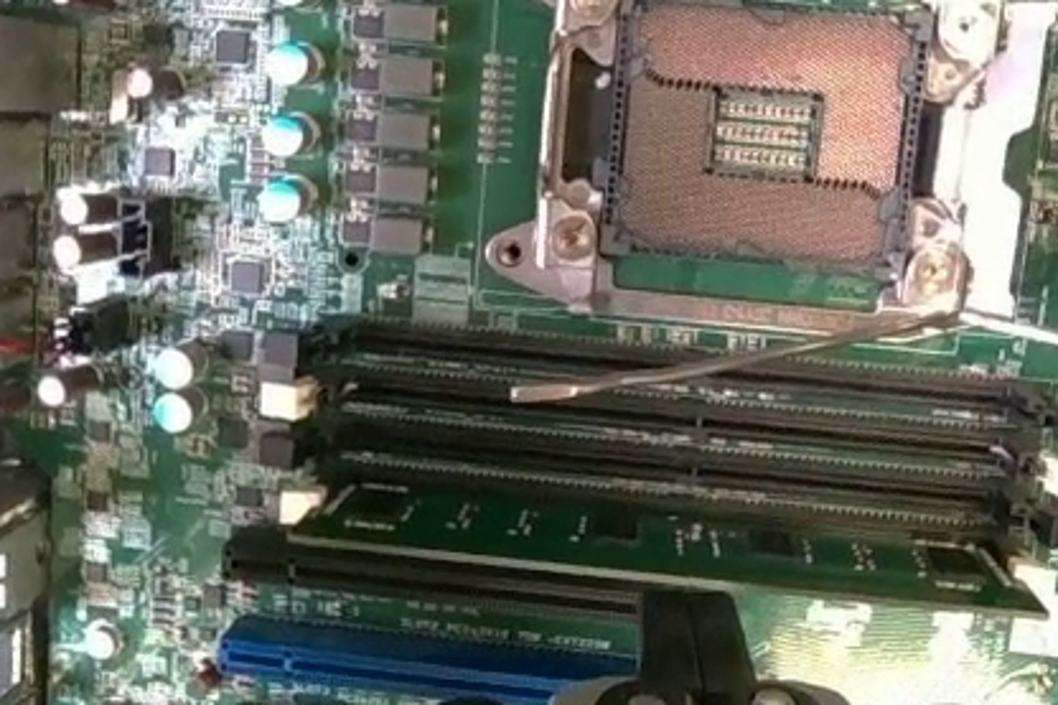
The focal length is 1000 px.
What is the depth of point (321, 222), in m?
0.204
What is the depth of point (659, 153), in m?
0.197
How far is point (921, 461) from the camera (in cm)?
20.1
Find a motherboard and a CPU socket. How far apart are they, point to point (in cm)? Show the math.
Motherboard: pixel (921, 8), depth ≈ 19.2 cm
CPU socket: pixel (774, 136), depth ≈ 19.6 cm
Difference in the image plane ≈ 3.7 cm
Depth difference = 19.6 - 19.2 = 0.4 cm
Total distance = √(difference in the image plane² + depth difference²) = √(3.7² + 0.4²) = 3.7 cm
